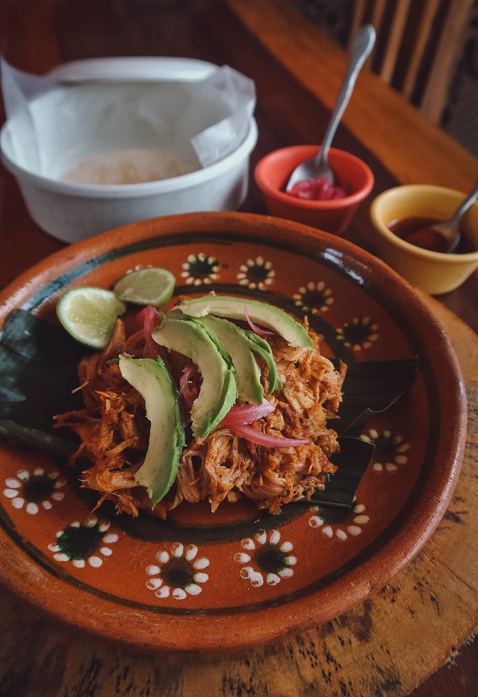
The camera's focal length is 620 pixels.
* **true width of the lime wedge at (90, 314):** 36 mm.
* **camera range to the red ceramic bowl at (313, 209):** 446 mm.
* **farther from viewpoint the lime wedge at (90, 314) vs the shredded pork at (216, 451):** The lime wedge.
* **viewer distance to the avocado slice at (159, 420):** 306 mm.
